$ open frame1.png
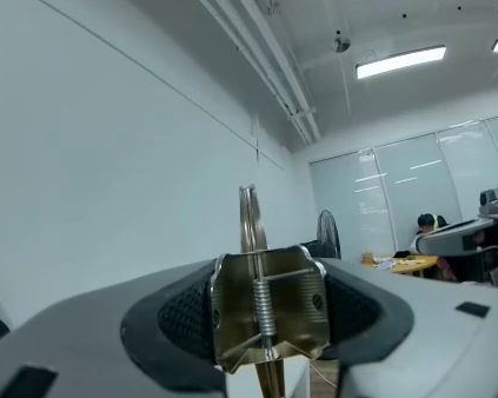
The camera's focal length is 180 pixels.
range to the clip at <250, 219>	12 centimeters
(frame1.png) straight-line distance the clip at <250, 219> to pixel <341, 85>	322 centimeters
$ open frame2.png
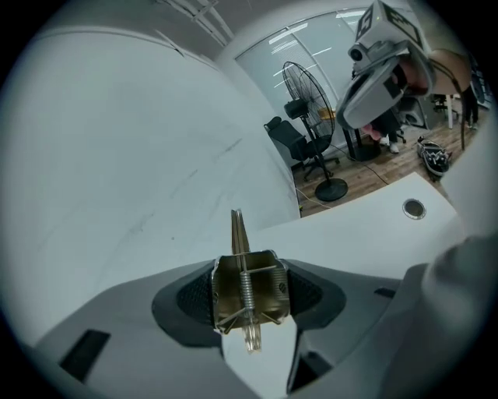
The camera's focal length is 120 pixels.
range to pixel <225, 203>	37 centimeters
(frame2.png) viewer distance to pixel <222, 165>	43 centimeters
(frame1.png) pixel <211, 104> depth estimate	117 centimeters
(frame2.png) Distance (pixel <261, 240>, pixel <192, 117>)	53 centimeters
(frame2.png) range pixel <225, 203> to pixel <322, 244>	30 centimeters
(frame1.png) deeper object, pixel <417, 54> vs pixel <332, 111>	pixel <332, 111>
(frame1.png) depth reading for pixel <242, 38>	100 centimeters
